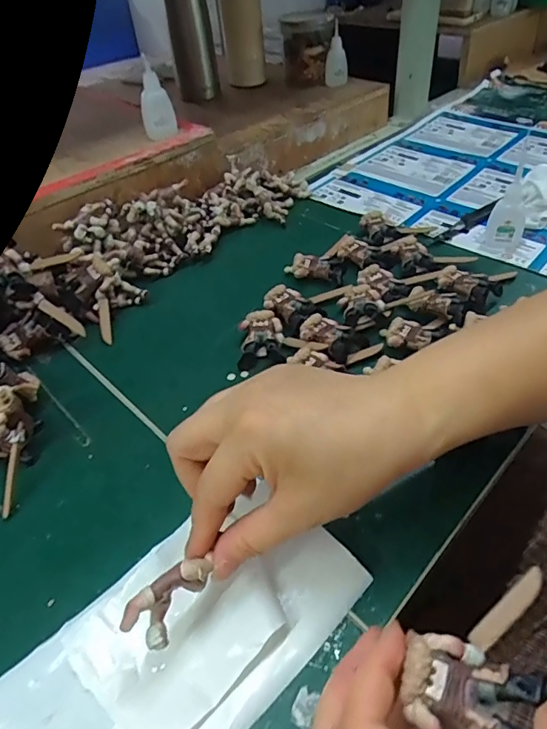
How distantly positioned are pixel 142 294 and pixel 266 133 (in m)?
0.289

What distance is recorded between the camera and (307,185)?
1.992 feet

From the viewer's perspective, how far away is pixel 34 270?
42.1 cm

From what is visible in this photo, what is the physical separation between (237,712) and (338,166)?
0.612m

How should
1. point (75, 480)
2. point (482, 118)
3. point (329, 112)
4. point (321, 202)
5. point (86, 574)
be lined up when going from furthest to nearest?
point (482, 118), point (329, 112), point (321, 202), point (75, 480), point (86, 574)

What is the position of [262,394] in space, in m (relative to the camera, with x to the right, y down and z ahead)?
(-0.005, 0.014, 0.233)

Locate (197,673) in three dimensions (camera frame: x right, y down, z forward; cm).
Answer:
(-3.7, 15.1, 24.8)

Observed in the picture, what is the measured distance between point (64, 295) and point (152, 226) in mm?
126

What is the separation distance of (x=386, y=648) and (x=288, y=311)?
0.274m

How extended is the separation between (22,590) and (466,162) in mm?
672

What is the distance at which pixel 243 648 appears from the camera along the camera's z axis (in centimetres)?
25.0

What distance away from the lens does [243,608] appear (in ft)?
0.859

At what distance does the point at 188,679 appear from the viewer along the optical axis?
0.811 feet

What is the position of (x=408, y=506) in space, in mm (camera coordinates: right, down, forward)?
(83, 85, 295)

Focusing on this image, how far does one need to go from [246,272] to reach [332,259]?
0.092 metres

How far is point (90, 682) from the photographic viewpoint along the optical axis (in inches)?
9.90

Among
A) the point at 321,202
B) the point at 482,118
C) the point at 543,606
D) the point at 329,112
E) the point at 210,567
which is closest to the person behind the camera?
the point at 210,567

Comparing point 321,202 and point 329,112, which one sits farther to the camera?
point 329,112

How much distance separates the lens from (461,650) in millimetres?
205

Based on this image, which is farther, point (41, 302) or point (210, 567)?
point (41, 302)

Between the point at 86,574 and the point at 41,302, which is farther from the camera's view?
the point at 41,302

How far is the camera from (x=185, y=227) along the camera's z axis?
0.519m

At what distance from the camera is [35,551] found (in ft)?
1.001
